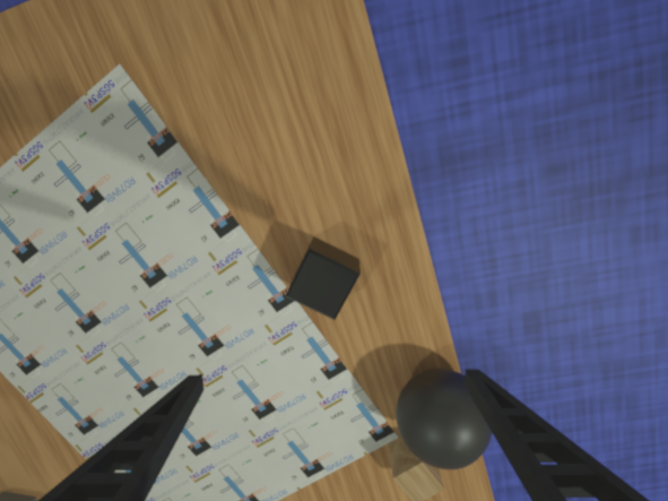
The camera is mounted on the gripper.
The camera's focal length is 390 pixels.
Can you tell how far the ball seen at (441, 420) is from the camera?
approximately 213mm
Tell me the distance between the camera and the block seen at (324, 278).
approximately 215mm
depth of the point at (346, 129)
approximately 224mm
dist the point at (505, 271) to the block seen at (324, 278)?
approximately 117mm
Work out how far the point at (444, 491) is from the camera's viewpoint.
approximately 287mm
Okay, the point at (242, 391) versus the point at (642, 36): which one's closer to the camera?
the point at (642, 36)
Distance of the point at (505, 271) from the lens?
approximately 245mm
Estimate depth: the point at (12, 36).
approximately 219mm
